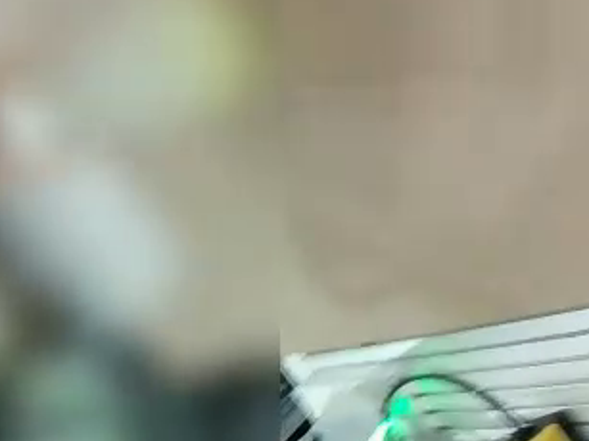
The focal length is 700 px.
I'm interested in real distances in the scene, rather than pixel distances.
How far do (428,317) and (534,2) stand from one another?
0.958 feet

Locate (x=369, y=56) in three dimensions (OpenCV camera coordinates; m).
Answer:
(0.053, -0.114, 0.473)

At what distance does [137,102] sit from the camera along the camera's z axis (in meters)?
0.673

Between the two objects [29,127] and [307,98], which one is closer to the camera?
[307,98]

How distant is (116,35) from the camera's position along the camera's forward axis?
632 millimetres

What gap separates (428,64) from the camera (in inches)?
17.54

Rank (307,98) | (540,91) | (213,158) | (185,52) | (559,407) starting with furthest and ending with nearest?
(559,407) > (213,158) > (185,52) > (307,98) > (540,91)

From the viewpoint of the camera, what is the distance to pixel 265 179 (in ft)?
2.033

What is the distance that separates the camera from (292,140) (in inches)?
22.39

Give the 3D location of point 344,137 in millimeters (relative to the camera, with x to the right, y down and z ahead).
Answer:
(39, -64, 531)

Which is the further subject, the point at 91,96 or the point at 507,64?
the point at 91,96

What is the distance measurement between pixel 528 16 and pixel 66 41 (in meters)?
0.487

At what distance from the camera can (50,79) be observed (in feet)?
2.462

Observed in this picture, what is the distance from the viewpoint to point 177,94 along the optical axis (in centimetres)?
62.6

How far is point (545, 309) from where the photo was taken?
490 millimetres

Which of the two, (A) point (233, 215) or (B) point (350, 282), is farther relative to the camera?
(A) point (233, 215)

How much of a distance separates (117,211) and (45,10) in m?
0.238

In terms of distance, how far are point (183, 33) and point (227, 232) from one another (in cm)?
21.8

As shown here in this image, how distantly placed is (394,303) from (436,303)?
0.153 ft

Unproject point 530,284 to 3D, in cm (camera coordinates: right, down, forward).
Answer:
(17.3, 4.3, 48.8)

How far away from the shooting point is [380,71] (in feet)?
1.558

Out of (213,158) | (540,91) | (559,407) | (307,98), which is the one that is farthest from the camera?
(559,407)

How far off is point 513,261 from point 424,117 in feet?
0.395
